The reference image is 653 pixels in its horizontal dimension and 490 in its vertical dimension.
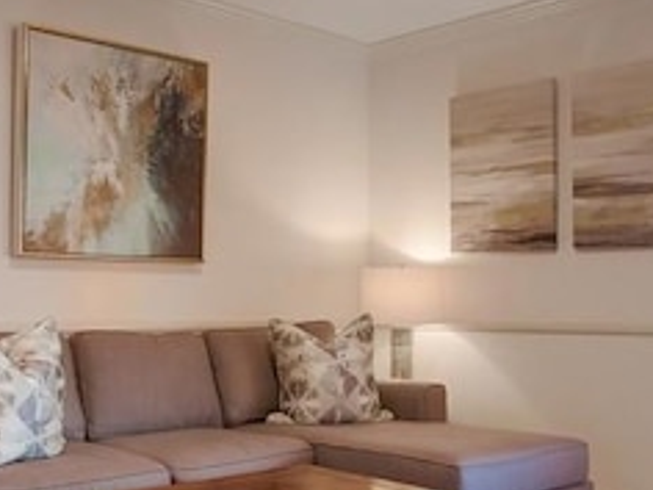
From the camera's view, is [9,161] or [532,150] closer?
[9,161]

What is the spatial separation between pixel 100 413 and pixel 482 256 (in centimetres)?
208

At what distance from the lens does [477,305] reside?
185 inches

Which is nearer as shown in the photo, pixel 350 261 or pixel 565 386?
pixel 565 386

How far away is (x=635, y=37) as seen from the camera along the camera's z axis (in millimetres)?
4231

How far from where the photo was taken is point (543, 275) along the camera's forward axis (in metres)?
4.45

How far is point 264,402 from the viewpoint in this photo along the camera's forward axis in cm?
408

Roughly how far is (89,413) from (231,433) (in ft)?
1.81

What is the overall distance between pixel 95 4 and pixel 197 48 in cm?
55

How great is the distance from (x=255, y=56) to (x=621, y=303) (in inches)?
82.8

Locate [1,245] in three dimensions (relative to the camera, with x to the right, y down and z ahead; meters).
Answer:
(-1.31, 0.00, 3.73)

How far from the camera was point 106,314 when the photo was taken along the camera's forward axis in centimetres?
405

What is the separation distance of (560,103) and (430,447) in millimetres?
1904

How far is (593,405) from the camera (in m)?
4.24

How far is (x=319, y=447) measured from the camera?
356 cm

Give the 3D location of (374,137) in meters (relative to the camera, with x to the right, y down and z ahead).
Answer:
(0.26, -0.58, 5.24)

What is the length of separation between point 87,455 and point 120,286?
1.18 m

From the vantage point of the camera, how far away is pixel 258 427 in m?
3.84

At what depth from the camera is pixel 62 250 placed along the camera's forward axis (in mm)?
3878

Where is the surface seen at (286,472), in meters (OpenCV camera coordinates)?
(-0.13, 0.72, 2.92)
